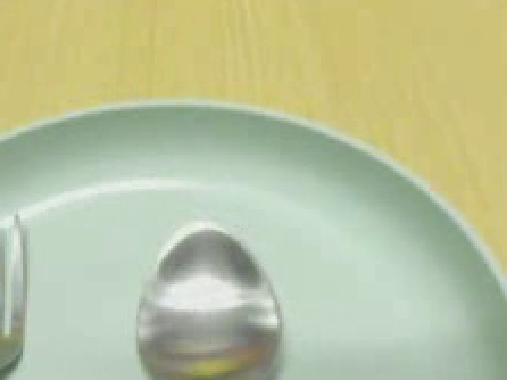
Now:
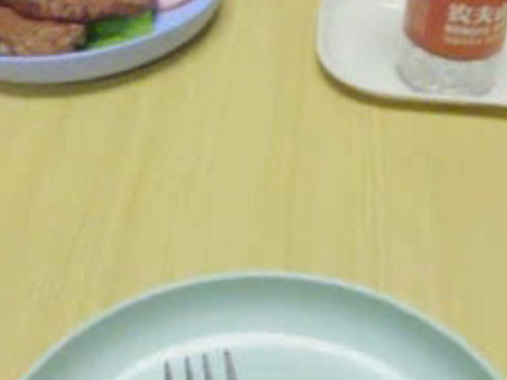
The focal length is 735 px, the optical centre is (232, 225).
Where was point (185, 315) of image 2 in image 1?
[40, 167]
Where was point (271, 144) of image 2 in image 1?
[125, 11]
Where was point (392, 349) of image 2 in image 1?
[285, 179]
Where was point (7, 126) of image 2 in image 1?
out of view
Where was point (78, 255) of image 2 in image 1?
out of view
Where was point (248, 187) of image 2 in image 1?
[102, 53]
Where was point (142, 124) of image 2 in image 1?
out of view
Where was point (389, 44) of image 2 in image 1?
out of view
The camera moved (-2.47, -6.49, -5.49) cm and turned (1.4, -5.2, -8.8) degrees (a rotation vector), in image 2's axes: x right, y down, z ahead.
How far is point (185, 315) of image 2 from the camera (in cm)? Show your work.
In image 1: (40, 167)
Lens distortion: too large to triangulate
Depth: about 30.4 cm
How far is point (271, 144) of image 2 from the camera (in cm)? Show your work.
In image 1: (125, 11)
Lens distortion: too large to triangulate
Depth: about 40.5 cm
